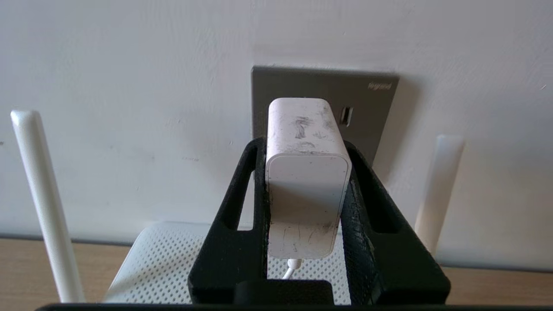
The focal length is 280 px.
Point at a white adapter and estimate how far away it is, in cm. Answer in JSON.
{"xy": [307, 172], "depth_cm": 9.6}
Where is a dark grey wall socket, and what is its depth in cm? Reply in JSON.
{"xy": [372, 108], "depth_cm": 18.1}
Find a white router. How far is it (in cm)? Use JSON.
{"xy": [164, 258], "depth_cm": 23.9}
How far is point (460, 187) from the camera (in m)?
0.23
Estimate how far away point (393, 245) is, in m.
0.07
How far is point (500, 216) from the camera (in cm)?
24.6
